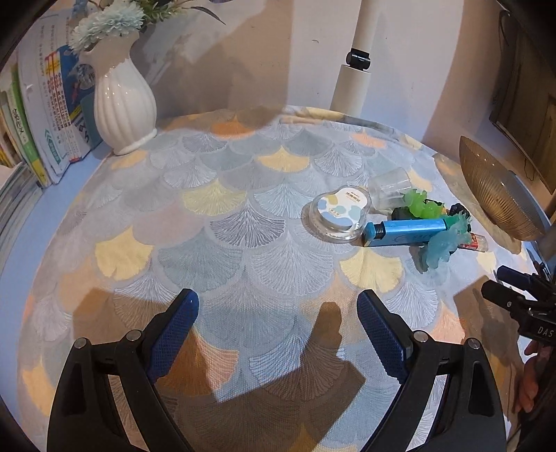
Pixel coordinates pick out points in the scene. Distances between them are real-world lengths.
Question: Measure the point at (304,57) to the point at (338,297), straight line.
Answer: roughly 36.0 centimeters

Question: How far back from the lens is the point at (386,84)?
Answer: roughly 29.1 centimeters

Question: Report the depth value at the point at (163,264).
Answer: roughly 12.8 centimeters

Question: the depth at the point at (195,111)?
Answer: roughly 33.2 centimeters

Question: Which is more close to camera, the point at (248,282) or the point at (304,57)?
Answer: the point at (248,282)

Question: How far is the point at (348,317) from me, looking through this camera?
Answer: roughly 12.1 centimeters

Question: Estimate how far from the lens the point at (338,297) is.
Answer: roughly 13.0 centimeters

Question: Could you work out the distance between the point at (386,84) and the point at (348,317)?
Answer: roughly 40.7 centimeters

